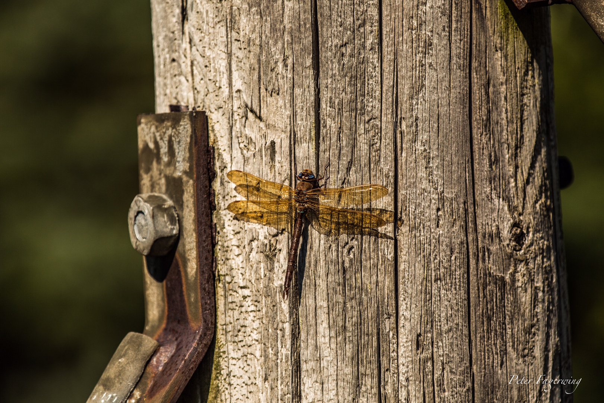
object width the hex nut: 0.03 m
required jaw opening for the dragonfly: 0.08 m
